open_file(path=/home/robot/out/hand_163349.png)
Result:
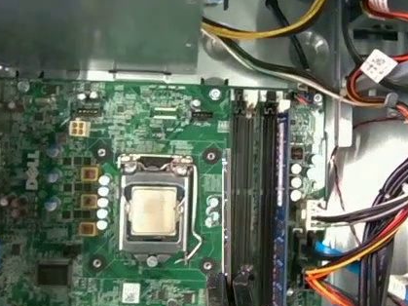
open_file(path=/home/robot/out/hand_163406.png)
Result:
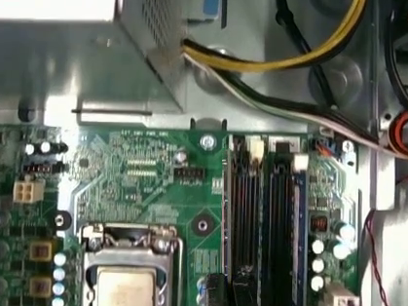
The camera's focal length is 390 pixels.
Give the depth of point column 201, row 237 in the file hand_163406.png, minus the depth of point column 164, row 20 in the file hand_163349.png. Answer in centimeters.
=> 3.8
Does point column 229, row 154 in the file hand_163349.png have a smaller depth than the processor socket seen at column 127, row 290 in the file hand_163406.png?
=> No
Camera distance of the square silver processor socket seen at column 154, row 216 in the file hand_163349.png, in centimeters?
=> 26.1
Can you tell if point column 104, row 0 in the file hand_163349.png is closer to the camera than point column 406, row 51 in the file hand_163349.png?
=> Yes
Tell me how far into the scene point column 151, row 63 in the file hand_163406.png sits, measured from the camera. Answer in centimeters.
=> 9.7
